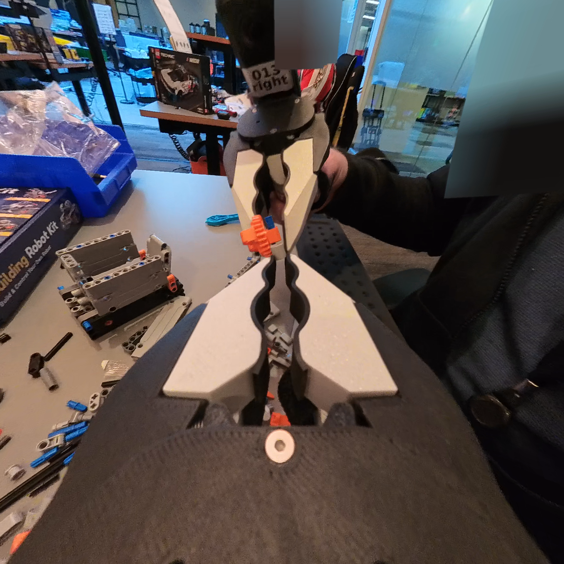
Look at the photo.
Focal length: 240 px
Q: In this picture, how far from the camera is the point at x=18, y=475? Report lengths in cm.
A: 16.8 cm
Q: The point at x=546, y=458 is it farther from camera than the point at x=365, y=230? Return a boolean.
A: False
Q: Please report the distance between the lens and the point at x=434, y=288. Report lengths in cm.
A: 29.7 cm
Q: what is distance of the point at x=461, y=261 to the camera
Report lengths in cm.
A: 26.3 cm
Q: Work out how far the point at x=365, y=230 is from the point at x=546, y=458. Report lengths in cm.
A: 29.3 cm
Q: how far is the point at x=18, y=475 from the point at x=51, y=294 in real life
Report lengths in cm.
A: 19.5 cm
